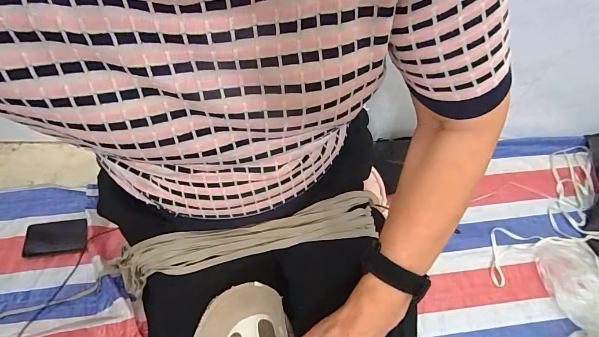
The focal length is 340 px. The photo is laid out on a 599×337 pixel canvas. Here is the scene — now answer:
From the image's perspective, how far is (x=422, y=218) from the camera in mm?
318

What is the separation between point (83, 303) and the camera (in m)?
0.681

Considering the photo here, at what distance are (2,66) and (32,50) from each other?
1.8 centimetres

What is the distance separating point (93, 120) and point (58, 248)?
667mm

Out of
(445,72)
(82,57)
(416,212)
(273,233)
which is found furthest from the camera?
(273,233)

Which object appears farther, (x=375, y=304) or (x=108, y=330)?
(x=108, y=330)

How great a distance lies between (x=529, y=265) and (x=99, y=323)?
36.17 inches

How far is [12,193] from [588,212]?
1.405 metres

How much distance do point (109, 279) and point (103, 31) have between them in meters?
0.647

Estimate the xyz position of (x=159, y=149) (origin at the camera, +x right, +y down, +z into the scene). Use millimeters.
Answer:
(-106, -15, 250)

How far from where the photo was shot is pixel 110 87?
20.9 cm

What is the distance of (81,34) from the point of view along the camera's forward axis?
0.583ft

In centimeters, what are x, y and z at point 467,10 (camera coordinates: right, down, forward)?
(11.1, -10.5, 22.7)

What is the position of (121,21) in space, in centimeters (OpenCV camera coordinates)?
(-10.1, -8.4, 18.5)

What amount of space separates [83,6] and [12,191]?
838 millimetres

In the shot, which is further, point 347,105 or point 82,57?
point 347,105

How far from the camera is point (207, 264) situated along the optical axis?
41.1 cm

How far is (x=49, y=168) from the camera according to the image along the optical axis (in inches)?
31.75

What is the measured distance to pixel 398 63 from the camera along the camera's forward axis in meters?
0.278

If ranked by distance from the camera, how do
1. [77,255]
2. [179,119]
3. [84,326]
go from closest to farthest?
[179,119] → [84,326] → [77,255]

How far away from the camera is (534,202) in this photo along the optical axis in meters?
0.905

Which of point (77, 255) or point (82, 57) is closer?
point (82, 57)

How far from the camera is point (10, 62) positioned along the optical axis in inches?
7.16
